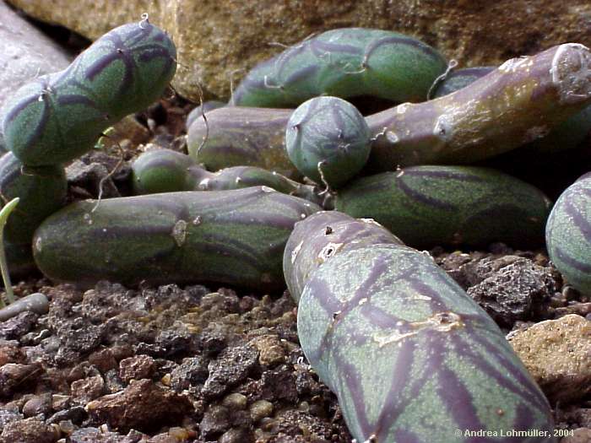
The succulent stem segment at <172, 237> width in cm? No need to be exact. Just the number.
2
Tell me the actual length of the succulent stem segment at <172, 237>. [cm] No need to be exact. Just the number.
6
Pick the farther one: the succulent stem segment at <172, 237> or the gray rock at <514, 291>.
succulent stem segment
